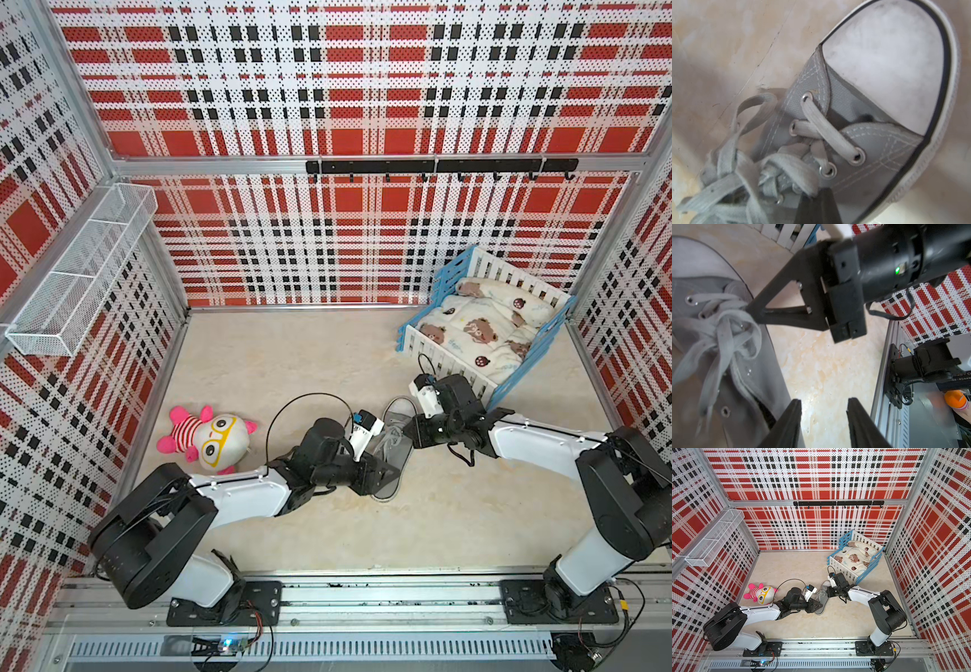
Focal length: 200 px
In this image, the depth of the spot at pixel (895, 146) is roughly 104 mm.
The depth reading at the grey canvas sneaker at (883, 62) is 108 mm.
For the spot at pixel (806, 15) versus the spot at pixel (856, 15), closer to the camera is the spot at pixel (856, 15).
